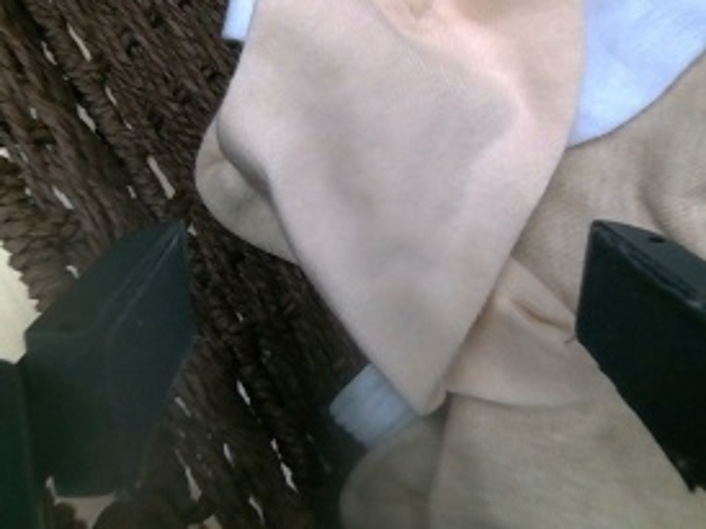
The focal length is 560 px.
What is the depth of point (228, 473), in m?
0.13
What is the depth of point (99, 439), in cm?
6.6
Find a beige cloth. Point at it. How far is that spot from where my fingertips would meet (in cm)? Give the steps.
Where the fingertips would meet: pixel (378, 251), depth ≈ 11.2 cm
Beige cloth: pixel (382, 150), depth ≈ 12.7 cm
Forward = object depth − fingertip depth = 12.7 − 11.2 = 1.5 cm
Right of the fingertips ≈ 0.2 cm
Down from the fingertips ≈ -2.2 cm
Total distance = √(forward² + right² + down²) = √(1.5² + 0.2² + (-2.2)²) = 2.7 cm
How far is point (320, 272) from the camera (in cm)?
13.5
